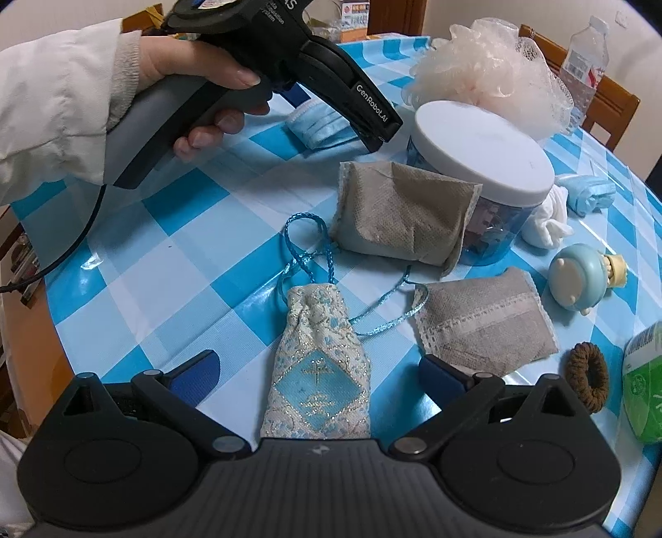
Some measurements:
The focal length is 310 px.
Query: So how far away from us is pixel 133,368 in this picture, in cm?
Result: 14.8 centimetres
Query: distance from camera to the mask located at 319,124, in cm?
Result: 23.4 centimetres
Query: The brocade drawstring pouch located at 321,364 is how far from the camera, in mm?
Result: 137 millimetres
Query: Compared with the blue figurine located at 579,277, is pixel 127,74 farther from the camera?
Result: No
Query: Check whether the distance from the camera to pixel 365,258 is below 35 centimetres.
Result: Yes
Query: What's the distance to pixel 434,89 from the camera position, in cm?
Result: 19.3 centimetres
